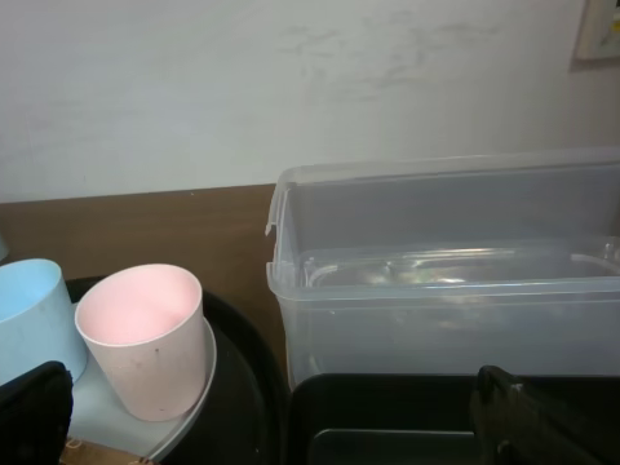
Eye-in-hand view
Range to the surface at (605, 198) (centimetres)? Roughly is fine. 41 centimetres
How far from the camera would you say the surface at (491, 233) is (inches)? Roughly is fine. 17 inches
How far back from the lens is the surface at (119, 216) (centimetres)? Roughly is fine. 57 centimetres
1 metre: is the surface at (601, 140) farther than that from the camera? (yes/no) no
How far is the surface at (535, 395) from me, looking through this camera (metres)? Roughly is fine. 0.08 metres
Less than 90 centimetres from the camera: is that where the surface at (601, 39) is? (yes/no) yes
